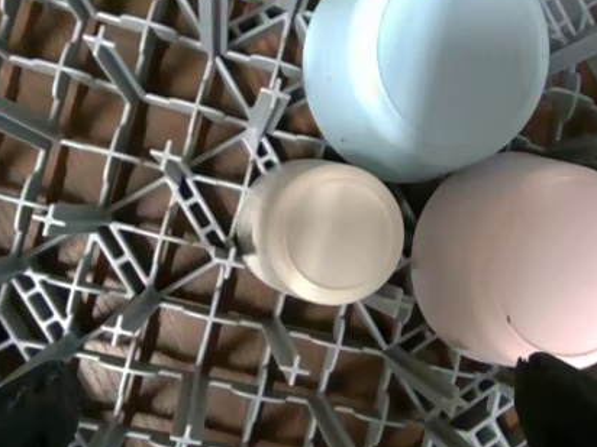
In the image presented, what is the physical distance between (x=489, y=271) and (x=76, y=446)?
0.244 metres

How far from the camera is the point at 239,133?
27.8 cm

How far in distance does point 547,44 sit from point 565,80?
10.7cm

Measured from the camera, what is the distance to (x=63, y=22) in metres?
0.268

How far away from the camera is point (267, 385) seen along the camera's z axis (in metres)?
0.275

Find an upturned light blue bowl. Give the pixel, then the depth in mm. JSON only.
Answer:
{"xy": [423, 57], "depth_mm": 201}

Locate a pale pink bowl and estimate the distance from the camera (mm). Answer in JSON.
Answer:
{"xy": [531, 252], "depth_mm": 216}

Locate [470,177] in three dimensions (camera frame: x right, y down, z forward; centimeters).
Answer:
(8.7, -2.3, 23.9)

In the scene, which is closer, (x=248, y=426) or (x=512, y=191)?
(x=512, y=191)

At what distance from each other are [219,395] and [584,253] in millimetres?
210

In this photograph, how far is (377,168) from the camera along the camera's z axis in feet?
0.781

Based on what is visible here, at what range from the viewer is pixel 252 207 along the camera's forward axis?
0.713ft

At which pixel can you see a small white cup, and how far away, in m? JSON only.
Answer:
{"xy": [320, 232], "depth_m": 0.187}

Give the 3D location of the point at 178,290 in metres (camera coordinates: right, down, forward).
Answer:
(-0.070, 0.039, 0.274)

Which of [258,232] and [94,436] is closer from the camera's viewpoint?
[258,232]

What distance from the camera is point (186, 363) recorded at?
11.06 inches

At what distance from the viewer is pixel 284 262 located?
186mm

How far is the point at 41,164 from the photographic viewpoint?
0.254 metres

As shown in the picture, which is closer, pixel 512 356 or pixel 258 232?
pixel 258 232

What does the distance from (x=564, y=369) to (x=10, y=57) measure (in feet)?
0.951
